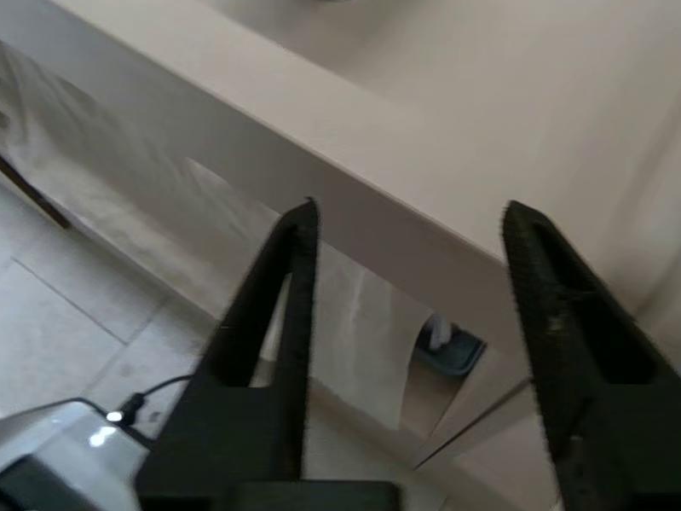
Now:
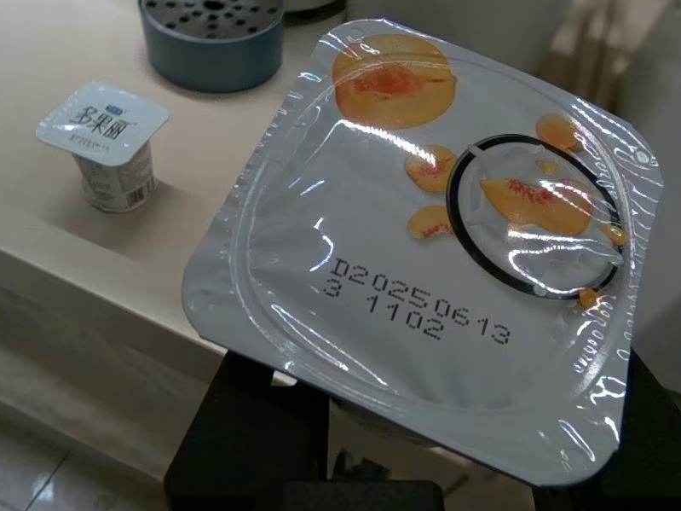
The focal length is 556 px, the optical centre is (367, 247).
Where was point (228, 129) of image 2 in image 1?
out of view
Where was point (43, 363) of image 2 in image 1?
[120, 187]
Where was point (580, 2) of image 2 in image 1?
out of view
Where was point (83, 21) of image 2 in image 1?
out of view
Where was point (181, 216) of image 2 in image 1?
out of view
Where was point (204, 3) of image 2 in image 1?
out of view
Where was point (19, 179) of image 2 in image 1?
out of view
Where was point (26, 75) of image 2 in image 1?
out of view
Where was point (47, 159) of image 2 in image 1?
out of view
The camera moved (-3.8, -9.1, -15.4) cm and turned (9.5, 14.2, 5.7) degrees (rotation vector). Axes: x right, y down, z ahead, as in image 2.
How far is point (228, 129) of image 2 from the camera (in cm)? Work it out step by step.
In image 1: out of view, so can't triangulate
Estimated depth ≈ 45.3 cm
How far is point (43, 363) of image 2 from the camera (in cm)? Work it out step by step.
In image 1: (120, 187)
Lens distortion: small
With the camera's turn undone = (120, 187) rotated by (-9.5, -14.2, -5.7) degrees = (-70, 314)
Shift in x = -70 − 43 = -113 px
Pixels from centre = -70 − 367 = -437 px
Depth = (focal length × move right − pixels from centre × move ahead) / shift = (556 × (-3.8) − (-437) × (-15.4)) / (-113) = (-2112.8 − 6729.8) / (-113) = -8842.6 / (-113) = 78.3 cm
